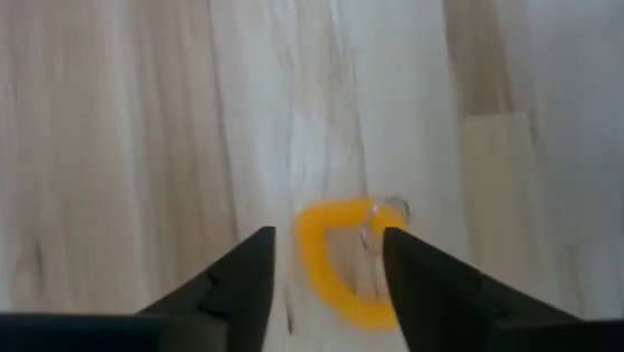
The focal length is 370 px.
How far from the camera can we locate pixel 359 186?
153 mm

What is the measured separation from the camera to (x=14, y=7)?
12.4 centimetres

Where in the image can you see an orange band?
(342, 256)

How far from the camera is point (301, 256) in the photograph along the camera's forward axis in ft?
0.480

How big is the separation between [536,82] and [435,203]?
79 mm

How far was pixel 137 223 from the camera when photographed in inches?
5.19

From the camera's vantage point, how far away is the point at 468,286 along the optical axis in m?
0.069

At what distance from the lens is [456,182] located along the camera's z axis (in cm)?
16.5

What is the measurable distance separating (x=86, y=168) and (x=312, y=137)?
0.086 metres

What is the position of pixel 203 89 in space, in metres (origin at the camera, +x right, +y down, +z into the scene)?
(-0.042, -0.033, 0.140)

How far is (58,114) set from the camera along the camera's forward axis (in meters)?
0.126

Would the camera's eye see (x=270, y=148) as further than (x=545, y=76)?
No

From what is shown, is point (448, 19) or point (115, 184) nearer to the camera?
point (115, 184)

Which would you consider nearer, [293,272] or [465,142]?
[293,272]

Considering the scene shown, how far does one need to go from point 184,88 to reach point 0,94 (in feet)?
0.204

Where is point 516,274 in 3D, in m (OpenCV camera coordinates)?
(0.094, 0.045, 0.171)

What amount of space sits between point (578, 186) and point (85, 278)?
0.720ft

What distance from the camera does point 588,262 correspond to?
7.13 inches
